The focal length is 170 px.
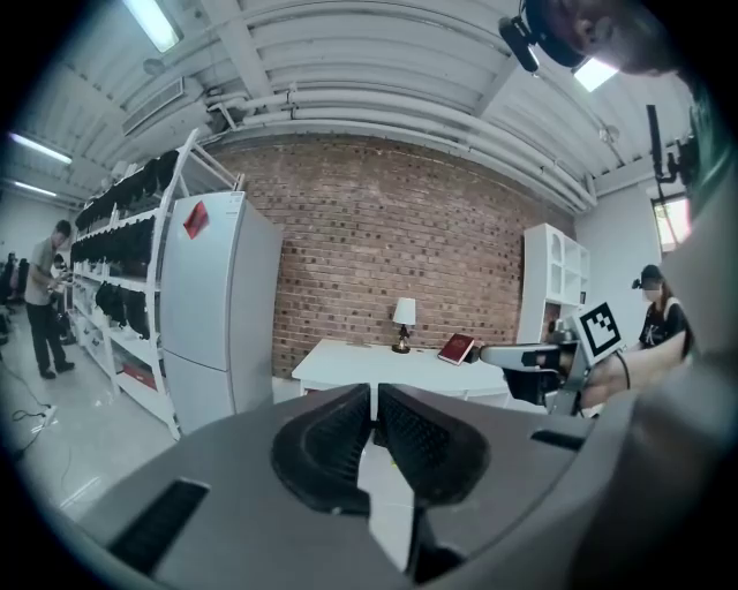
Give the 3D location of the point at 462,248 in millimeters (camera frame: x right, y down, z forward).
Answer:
(776, -396, 1323)

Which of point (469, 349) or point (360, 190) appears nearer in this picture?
point (469, 349)

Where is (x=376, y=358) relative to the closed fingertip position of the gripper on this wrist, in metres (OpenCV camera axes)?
(0.032, 0.328, 0.901)

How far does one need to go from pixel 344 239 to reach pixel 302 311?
2.062ft

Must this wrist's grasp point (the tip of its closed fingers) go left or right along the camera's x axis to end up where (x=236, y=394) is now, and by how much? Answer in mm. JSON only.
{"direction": "left", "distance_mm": 717}

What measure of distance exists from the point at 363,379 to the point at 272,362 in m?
0.919

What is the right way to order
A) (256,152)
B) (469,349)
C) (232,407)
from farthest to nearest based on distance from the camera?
(256,152) > (469,349) > (232,407)

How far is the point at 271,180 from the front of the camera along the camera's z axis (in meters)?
1.206

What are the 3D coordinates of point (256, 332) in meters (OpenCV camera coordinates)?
(-0.690, 0.225, 0.943)

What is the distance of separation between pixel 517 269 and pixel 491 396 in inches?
48.84

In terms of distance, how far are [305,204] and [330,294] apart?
0.744 metres

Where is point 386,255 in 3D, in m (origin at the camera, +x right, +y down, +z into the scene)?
(0.128, -0.306, 1.284)

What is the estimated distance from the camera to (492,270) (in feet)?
4.415

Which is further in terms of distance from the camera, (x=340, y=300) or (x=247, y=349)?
(x=340, y=300)

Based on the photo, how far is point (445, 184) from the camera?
1.303 m

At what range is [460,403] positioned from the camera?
0.073 m

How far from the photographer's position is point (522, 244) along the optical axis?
1.365 m

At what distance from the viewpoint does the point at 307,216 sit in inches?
48.73

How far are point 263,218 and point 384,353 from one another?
111.7 cm

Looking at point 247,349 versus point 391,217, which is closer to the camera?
point 247,349

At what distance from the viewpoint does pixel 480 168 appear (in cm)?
132.4

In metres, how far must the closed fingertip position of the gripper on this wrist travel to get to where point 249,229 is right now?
0.973

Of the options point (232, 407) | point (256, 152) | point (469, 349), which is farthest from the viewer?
point (256, 152)

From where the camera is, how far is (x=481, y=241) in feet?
4.376

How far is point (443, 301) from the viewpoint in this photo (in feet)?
4.330

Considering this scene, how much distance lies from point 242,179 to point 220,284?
1.119 m

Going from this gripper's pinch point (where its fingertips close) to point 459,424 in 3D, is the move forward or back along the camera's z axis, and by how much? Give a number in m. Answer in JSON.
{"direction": "back", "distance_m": 0.054}
